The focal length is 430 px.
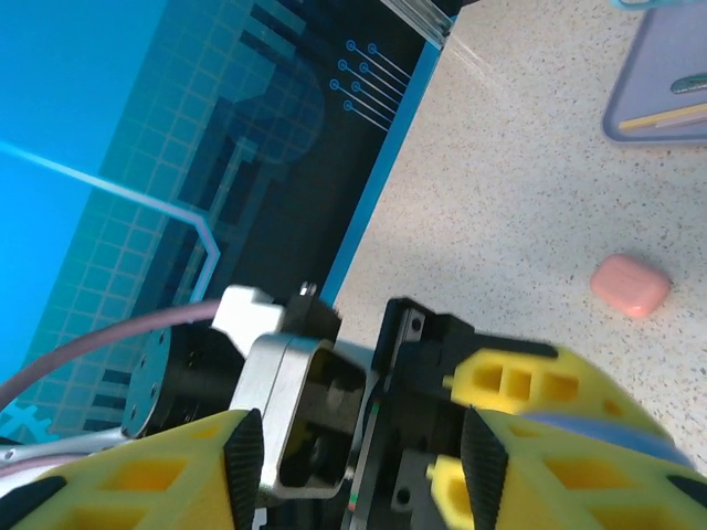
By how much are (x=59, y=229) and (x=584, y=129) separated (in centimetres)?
69.5

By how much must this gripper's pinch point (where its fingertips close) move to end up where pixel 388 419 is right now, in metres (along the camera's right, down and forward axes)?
(0.011, 0.022, 0.071)

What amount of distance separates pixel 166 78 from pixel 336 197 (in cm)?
33.4

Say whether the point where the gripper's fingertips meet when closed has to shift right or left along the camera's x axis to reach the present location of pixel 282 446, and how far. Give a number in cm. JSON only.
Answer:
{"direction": "left", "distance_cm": 2.0}

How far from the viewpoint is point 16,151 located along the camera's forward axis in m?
0.57

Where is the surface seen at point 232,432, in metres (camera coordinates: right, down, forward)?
(-0.022, 0.029, 0.077)

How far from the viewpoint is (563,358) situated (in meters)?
0.14

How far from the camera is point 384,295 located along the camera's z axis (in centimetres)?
66.0

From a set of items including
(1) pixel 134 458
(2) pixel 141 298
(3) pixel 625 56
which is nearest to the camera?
(1) pixel 134 458

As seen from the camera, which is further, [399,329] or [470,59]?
[470,59]

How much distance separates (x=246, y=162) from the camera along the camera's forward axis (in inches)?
28.13

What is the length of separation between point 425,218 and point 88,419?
0.61 meters

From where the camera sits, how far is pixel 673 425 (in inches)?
12.97

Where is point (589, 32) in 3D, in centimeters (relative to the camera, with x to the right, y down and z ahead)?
(28.2, -28.5, 51.4)

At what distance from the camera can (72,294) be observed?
633 mm

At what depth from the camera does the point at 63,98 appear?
0.58m

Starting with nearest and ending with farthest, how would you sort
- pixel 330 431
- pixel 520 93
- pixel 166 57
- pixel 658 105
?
pixel 330 431, pixel 658 105, pixel 520 93, pixel 166 57

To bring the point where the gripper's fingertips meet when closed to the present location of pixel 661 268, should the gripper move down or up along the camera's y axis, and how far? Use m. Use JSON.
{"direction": "up", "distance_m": 0.035}

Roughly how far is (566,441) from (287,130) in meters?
0.73

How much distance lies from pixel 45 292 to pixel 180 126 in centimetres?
31.0

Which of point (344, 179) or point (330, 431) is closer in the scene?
point (330, 431)

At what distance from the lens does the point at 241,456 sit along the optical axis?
0.08 m

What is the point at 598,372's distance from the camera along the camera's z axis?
5.24 inches

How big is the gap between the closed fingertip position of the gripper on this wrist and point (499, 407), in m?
0.07

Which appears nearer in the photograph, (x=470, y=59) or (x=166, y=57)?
(x=166, y=57)

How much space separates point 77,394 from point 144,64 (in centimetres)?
50.7

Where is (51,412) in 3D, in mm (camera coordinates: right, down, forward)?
(-462, 218, 651)
